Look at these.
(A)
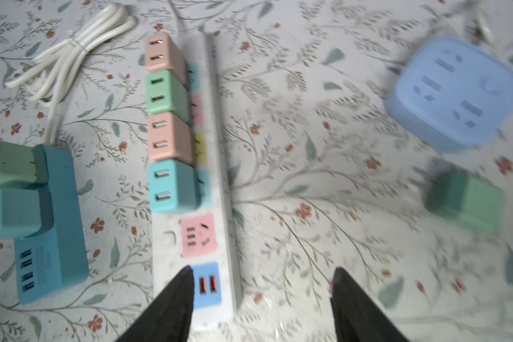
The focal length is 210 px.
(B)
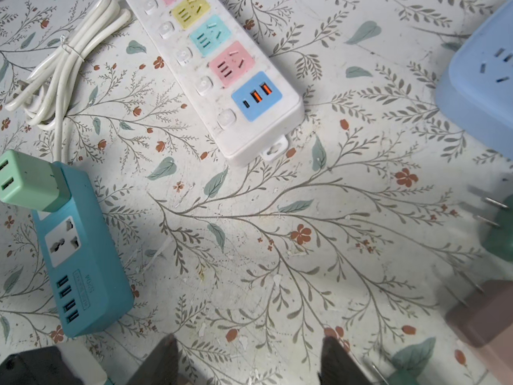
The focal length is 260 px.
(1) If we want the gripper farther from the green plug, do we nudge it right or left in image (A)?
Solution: Left
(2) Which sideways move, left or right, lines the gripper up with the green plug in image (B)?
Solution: Left
